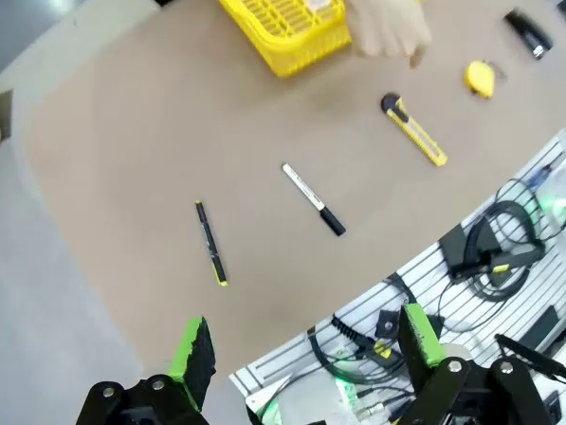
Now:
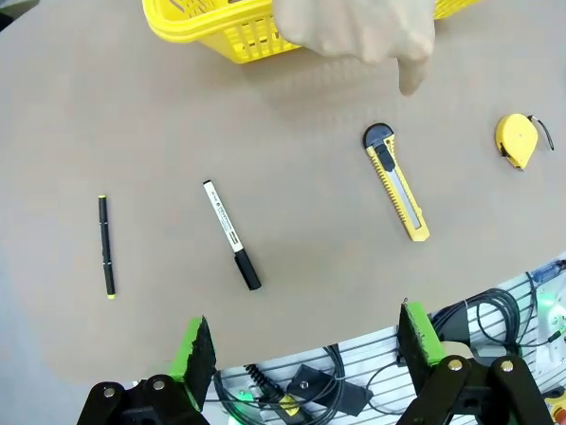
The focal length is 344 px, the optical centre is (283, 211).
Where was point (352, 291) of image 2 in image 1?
[409, 215]
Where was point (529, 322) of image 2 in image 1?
[540, 221]
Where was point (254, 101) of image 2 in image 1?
[300, 100]
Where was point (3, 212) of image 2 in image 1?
[92, 249]
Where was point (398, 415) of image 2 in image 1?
[469, 331]
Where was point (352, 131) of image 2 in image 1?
[372, 103]
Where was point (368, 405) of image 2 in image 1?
[444, 329]
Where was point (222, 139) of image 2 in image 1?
[285, 132]
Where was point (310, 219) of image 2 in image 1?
[364, 171]
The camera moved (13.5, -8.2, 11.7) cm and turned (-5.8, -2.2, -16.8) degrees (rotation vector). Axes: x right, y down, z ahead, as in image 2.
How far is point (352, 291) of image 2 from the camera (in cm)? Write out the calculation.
Match in image 1: (409, 215)
Lens distortion: small
With the camera's turn undone = (409, 215) rotated by (5.8, 2.2, 16.8) degrees = (422, 219)
Parallax in y = 219 − 291 = -72 px
Pixels from centre = 219 − 211 = 8 px
Depth = (focal length × move down − pixels from centre × move ahead) / parallax = (344 × (-8.2) − 8 × 11.7) / (-72) = (-2820.8 − 93.6) / (-72) = -2914.4 / (-72) = 40.5 cm
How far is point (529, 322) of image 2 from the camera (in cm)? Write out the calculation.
Match in image 1: (540, 221)
Lens distortion: too large to triangulate
Depth ≈ 54.4 cm
